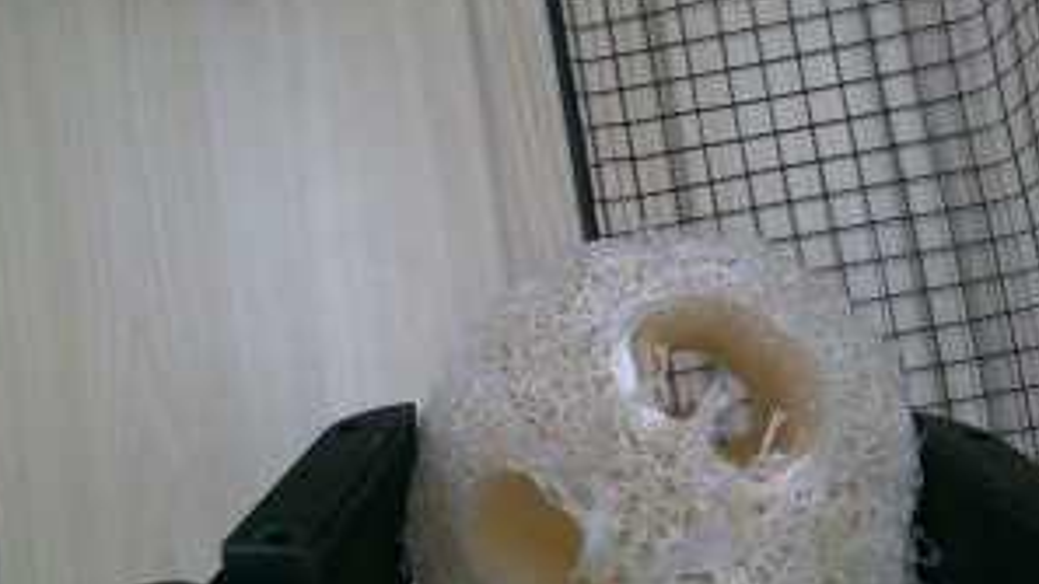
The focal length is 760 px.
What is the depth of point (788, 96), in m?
0.269
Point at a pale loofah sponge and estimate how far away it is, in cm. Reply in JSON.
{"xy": [662, 571], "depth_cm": 7.8}
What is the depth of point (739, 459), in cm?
8.3
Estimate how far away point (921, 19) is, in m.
0.268
